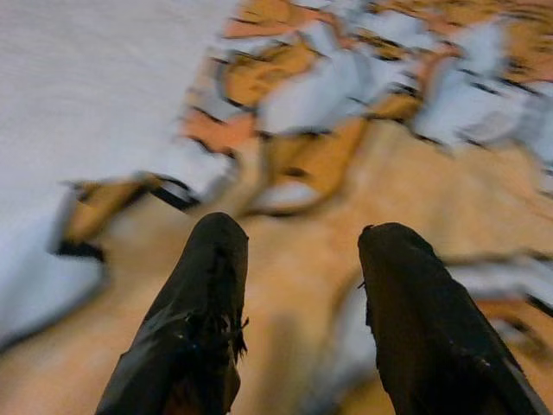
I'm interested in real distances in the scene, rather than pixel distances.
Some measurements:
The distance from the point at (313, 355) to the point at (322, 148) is 5 inches.
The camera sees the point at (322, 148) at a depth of 10 inches.
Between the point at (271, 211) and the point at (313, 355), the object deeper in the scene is the point at (271, 211).
